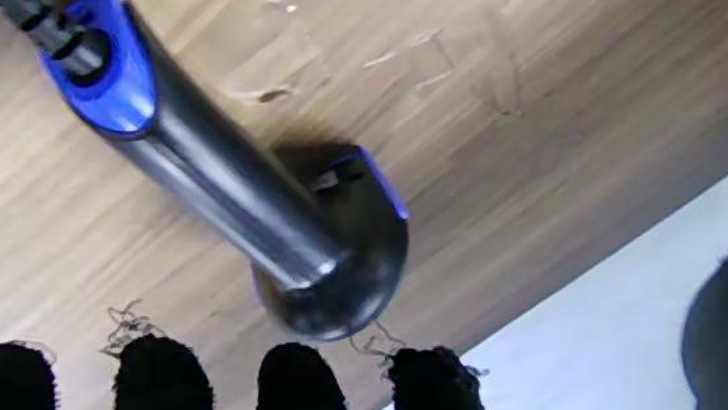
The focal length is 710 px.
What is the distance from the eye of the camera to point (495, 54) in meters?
0.312

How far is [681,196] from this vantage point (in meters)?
0.570

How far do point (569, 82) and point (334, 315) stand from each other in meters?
0.181

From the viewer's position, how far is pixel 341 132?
30.0cm

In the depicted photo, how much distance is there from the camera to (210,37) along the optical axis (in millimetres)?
229

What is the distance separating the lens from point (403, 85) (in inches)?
11.75

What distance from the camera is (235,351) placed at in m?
0.412

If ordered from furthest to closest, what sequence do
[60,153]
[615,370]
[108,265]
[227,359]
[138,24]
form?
1. [615,370]
2. [227,359]
3. [108,265]
4. [60,153]
5. [138,24]

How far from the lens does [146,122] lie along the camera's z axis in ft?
0.605

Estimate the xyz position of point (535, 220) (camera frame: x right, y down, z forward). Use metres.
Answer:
(0.109, 0.011, 0.475)

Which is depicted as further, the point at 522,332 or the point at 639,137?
the point at 522,332

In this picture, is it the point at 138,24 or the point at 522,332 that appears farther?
the point at 522,332

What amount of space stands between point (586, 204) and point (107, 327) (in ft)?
1.063

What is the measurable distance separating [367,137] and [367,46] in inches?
2.05

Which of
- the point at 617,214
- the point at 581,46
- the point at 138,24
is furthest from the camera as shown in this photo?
the point at 617,214

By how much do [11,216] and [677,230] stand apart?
532 mm

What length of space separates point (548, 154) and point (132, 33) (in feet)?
0.924

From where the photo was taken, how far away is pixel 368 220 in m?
0.260

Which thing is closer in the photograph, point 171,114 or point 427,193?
point 171,114

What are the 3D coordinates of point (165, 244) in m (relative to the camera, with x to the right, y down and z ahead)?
(-0.086, 0.017, 0.300)

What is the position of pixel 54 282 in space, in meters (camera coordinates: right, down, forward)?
(-0.129, 0.032, 0.283)

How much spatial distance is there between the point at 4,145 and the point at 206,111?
0.074 meters

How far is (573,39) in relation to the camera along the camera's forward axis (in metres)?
0.334
